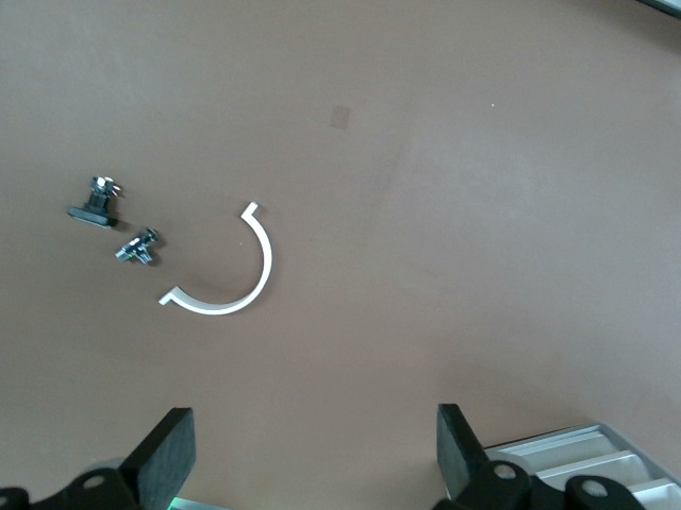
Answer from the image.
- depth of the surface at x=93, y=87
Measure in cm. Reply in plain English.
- The depth is 53.6 cm.
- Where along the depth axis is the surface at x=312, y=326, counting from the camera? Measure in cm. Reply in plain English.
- Estimated at 62.0 cm.
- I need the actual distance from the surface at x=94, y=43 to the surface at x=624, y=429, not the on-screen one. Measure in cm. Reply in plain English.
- It comes to 98.8 cm.
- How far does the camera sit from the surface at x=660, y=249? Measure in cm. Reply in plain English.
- Looks like 62.7 cm.
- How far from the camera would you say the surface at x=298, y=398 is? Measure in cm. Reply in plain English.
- Around 64.3 cm.
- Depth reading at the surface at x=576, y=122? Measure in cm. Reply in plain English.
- Roughly 58.1 cm from the viewpoint.
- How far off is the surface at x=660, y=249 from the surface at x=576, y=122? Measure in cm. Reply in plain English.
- 24.1 cm or so.
